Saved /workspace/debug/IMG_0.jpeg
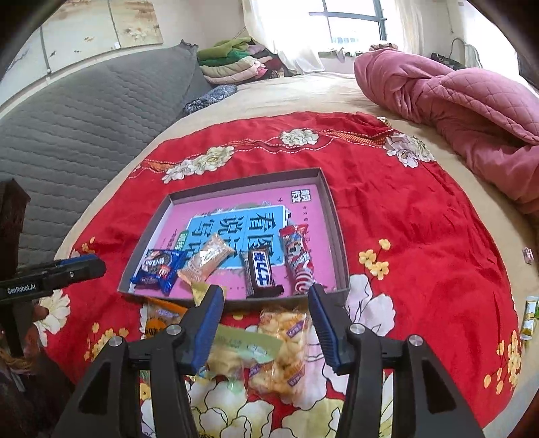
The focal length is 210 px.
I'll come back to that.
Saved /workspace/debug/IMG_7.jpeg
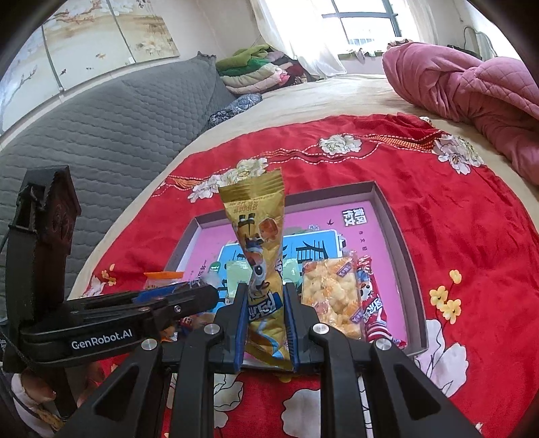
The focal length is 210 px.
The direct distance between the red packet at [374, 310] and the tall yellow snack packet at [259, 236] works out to twelve centimetres.
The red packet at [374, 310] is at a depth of fifteen centimetres.
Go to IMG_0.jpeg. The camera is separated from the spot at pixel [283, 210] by thirty-two centimetres.
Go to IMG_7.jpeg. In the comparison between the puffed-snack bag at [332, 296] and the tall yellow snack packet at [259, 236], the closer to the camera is the tall yellow snack packet.
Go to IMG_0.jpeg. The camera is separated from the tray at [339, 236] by twenty-three centimetres.
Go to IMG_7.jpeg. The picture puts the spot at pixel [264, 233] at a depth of nine centimetres.
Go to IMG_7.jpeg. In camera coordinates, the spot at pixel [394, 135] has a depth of thirty-five centimetres.
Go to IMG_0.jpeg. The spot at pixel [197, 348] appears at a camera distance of seven centimetres.
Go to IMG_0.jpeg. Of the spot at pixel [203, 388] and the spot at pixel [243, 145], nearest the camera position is the spot at pixel [203, 388].
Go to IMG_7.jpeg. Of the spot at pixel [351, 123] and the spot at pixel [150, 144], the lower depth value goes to the spot at pixel [351, 123].
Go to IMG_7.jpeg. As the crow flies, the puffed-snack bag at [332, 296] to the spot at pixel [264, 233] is nine centimetres.
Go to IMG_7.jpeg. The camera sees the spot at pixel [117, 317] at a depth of seven centimetres.
